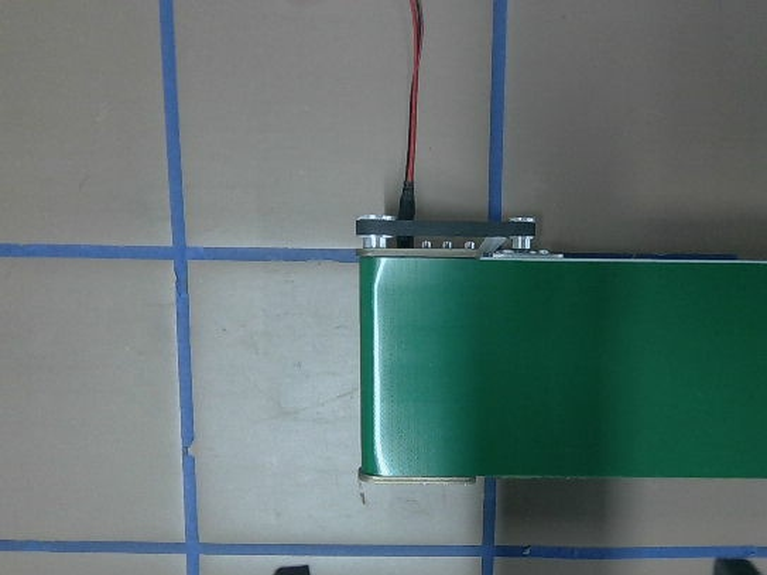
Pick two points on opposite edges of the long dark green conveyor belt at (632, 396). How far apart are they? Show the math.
True size ≈ 14.6 cm
Endpoints: (632, 260), (632, 475)
Apparent size = 475 - 260 = 215 px
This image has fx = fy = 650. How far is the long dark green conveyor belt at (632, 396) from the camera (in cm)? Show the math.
Depth = focal length · true size / apparent size = 650 · 14.6 / 215 = 44.1 cm
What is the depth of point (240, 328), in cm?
50.6
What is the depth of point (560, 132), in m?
0.49
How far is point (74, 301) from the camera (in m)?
0.50
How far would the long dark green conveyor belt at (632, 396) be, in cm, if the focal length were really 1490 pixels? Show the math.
Depth = focal length · true size / apparent size = 1490 · 14.6 / 215 = 101.2 cm
